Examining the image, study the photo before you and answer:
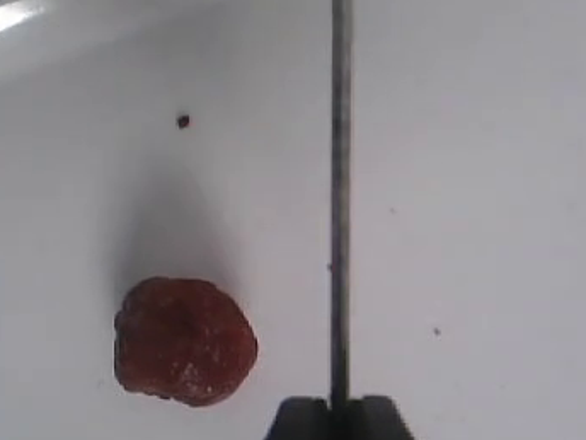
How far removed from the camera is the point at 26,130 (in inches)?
7.26

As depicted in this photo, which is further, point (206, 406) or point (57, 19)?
point (57, 19)

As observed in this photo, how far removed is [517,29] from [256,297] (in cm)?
8.6

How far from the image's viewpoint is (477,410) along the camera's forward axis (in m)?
0.17

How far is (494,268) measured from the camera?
0.18 metres

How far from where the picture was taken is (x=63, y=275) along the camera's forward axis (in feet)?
0.58

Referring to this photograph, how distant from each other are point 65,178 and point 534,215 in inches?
4.01

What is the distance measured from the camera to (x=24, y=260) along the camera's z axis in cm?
17.8

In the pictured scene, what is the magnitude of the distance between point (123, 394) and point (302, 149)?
2.52 inches

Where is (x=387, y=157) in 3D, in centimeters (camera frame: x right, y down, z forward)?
(2.1, -1.4, 18.5)

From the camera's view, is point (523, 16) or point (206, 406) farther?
point (523, 16)

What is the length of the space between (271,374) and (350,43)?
76 millimetres

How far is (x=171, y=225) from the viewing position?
180mm

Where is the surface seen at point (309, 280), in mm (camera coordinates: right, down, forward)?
(3, 13, 178)

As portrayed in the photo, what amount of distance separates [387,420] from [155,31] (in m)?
0.12

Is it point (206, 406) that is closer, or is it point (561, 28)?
point (206, 406)

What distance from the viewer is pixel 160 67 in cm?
18.8

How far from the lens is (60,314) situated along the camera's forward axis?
0.577 ft

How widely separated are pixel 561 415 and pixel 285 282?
6.4cm

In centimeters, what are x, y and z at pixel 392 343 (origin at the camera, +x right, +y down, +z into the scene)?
(2.1, 2.6, 17.6)

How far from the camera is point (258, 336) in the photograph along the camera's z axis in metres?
0.17
